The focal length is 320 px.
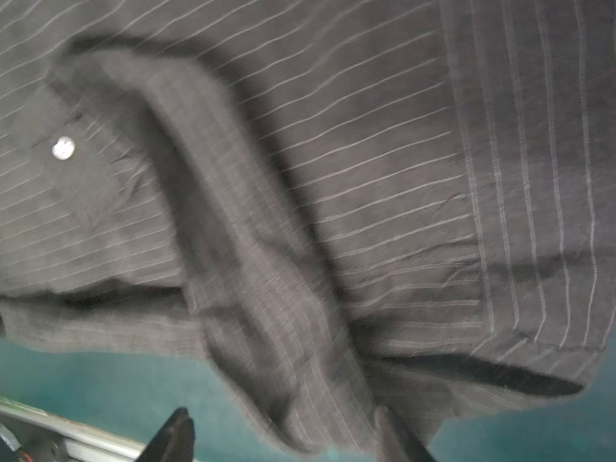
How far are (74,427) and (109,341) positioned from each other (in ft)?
0.620

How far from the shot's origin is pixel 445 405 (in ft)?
0.672

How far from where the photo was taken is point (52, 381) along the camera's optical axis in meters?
0.331

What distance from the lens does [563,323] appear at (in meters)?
0.189

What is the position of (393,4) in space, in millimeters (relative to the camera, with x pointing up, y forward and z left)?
(101, 163, -39)

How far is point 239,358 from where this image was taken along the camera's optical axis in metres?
0.189

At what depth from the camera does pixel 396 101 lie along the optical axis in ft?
0.573

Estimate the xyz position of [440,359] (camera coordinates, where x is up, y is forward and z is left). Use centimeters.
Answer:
(-7.5, 20.4, -8.0)

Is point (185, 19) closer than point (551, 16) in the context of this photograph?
No

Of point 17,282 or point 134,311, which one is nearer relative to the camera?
point 134,311

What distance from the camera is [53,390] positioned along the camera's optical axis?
0.334m

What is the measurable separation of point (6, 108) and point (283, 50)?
22.6 centimetres

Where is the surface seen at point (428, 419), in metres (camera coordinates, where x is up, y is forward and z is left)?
(-0.110, 0.204, -0.073)

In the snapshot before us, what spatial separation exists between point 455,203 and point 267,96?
11.9 centimetres

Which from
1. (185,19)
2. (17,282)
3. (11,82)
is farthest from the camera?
(17,282)

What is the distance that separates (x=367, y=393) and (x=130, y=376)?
0.244 m

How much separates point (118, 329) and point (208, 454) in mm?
150

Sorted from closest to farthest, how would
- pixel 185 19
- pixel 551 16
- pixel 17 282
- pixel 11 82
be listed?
pixel 551 16
pixel 185 19
pixel 11 82
pixel 17 282

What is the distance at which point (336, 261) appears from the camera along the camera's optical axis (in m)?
0.203

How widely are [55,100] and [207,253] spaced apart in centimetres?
15.9

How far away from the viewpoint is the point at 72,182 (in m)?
0.231

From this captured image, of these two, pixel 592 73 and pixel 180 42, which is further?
pixel 180 42

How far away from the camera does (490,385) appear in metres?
0.199
